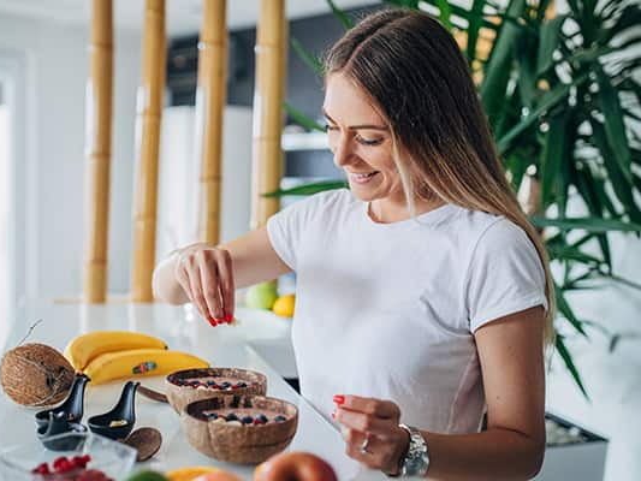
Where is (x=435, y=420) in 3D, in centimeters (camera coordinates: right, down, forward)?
(20, 31, 127)

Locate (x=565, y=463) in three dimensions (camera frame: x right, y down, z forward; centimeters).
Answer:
(67, 61, 205)

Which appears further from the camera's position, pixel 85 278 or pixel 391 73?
pixel 85 278

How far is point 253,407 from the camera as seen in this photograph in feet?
3.40

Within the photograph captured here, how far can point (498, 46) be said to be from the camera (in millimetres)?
2013

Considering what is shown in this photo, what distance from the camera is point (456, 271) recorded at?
123 centimetres

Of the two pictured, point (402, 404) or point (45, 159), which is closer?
point (402, 404)

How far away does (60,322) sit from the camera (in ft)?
6.77

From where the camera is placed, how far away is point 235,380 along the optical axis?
118 cm

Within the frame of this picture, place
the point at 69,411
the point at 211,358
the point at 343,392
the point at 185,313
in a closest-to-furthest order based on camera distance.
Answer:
the point at 69,411, the point at 343,392, the point at 211,358, the point at 185,313

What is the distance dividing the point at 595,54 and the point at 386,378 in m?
1.13

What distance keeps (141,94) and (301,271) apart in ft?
4.69

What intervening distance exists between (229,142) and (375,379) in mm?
4017

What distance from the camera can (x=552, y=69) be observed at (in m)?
2.07

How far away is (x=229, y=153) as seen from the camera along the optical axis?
200 inches

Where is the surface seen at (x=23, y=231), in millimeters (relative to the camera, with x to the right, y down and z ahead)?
(-2235, -68, 5542)

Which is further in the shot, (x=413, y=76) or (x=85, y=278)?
(x=85, y=278)

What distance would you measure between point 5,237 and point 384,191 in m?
4.94

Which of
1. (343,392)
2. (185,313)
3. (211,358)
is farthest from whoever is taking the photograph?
(185,313)

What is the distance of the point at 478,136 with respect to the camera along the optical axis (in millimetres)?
1238

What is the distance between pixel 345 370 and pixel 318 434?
0.21m

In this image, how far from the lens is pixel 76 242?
5.74 m

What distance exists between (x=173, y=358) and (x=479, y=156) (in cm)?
72
